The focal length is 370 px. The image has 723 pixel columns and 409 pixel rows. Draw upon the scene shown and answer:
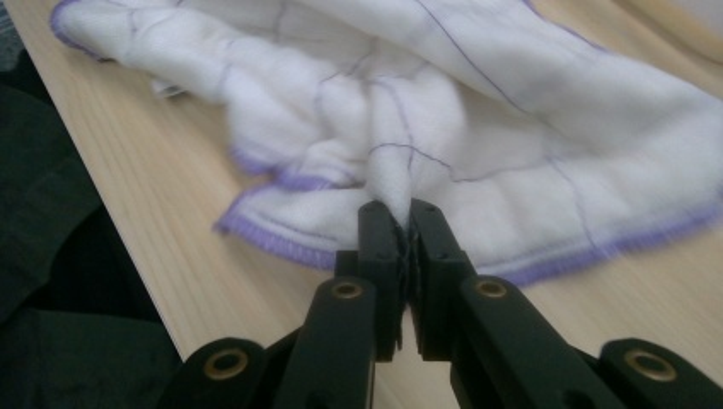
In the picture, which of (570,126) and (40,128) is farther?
(40,128)

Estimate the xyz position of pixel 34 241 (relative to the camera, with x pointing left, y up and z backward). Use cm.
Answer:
(20.6, -2.2, -23.3)

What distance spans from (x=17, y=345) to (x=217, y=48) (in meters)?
0.21

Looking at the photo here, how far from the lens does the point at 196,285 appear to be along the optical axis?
0.13 meters

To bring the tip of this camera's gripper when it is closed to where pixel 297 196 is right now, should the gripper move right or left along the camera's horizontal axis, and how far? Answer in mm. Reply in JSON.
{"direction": "left", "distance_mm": 30}

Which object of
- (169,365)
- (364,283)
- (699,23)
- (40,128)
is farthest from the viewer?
(40,128)

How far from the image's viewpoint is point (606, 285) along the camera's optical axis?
123 mm

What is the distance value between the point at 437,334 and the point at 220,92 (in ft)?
0.42

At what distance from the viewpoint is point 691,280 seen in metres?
0.14

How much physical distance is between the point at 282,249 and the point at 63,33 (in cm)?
15.0

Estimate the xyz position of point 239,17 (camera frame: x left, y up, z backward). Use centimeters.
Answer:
(5.7, 8.8, -17.3)

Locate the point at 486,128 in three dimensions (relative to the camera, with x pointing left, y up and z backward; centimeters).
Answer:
(-5.3, 3.2, -15.5)

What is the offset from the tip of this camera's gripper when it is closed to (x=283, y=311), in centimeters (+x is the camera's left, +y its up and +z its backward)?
(3.6, -2.8, -1.7)

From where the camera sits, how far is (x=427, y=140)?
132 mm

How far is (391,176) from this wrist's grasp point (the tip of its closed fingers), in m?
0.02

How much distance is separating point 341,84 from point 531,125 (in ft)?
0.27

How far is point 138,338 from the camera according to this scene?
0.717 ft

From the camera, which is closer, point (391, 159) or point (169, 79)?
point (391, 159)

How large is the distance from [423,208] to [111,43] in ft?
0.52

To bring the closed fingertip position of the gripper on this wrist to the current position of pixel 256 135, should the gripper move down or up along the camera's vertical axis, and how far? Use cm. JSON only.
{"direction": "up", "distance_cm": 3.6}

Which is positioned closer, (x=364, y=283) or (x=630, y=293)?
(x=364, y=283)

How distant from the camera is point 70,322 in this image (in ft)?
0.72

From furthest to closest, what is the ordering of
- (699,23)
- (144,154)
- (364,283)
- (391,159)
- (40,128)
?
(40,128) → (699,23) → (144,154) → (391,159) → (364,283)

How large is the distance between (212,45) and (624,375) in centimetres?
18.2

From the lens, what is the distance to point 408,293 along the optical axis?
0.291 feet

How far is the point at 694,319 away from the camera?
132mm

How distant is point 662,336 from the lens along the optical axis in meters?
0.13
